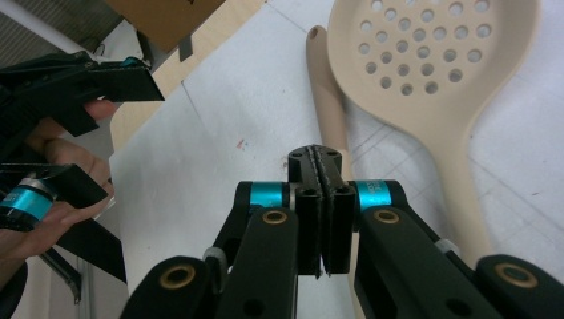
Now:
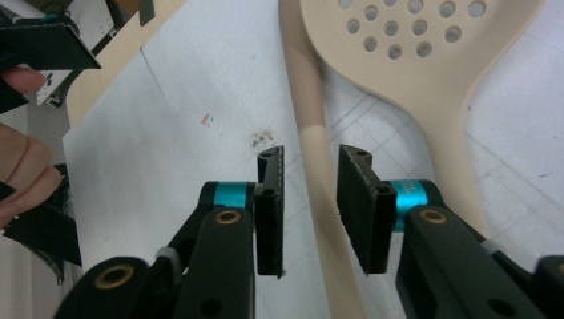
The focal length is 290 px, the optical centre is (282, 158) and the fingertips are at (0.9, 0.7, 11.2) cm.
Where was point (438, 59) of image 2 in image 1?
[443, 96]
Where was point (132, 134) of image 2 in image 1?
[173, 156]
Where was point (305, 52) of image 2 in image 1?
[330, 88]
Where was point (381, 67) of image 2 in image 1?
[394, 101]
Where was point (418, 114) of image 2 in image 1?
[426, 141]
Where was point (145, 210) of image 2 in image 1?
[185, 222]
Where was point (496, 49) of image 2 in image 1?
[492, 89]
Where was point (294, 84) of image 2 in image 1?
[321, 115]
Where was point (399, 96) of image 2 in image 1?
[410, 125]
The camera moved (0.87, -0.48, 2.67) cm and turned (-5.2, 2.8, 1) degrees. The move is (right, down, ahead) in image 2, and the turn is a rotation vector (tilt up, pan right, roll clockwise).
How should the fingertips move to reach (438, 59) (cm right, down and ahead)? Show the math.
Match in image 1: (443, 96)
Lens distortion: small, but the point shifts too little to triangulate reliably
Depth ≈ 13.6 cm
Right of the camera = (x − centre x) × depth ÷ focal length = (438 − 282) × 13.6 ÷ 290 = 7.3 cm
Down from the camera = (y − centre y) × depth ÷ focal length = (59 − 158) × 13.6 ÷ 290 = -4.6 cm
From the fingertips = (right, down, depth) − fingertips = (7.3, -4.6, 13.6) − (0.9, 0.7, 11.2) = (6.4, -5.3, 2.4) cm
Between the fingers? no
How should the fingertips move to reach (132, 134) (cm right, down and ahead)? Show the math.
Match in image 1: (173, 156)
Lens distortion: small
Corrected for the turn = (173, 156) rotated by (5.2, -2.8, -1) degrees = (156, 131)
Parallax in x = 156 − 132 = 24 px
Pixels from centre = 156 − 282 = -126 px
Depth = (focal length × move right − pixels from centre × move ahead) ÷ parallax = (290 × 0.87 − (-126) × 2.67) ÷ 24 = (252.3 − (-336.42)) ÷ 24 = 588.72 ÷ 24 = 24.5 cm
Right of the camera = (x − centre x) × depth ÷ focal length = (132 − 282) × 24.5 ÷ 290 = -12.7 cm
Down from the camera = (y − centre y) × depth ÷ focal length = (134 − 158) × 24.5 ÷ 290 = -2.0 cm
From the fingertips = (right, down, depth) − fingertips = (-12.7, -2.0, 24.5) − (0.9, 0.7, 11.2) = (-13.6, -2.7, 13.3) cm
Between the fingers? no
